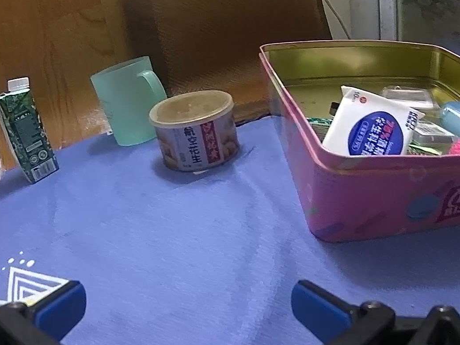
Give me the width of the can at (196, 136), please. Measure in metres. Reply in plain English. A grasp on the can at (196, 136) requires a jaw opening of about 0.074 m.
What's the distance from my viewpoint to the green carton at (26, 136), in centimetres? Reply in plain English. Relative to the camera, the green carton at (26, 136) sits at a depth of 35.3 cm.
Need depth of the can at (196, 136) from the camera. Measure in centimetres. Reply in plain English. The range from the camera to the can at (196, 136) is 28.8 cm.
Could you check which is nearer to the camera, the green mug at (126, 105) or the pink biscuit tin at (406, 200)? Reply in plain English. Looking at the green mug at (126, 105) and the pink biscuit tin at (406, 200), what sits nearer the lens is the pink biscuit tin.
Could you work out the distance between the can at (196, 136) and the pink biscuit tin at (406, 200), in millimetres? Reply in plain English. The can at (196, 136) and the pink biscuit tin at (406, 200) sit about 182 mm from each other.
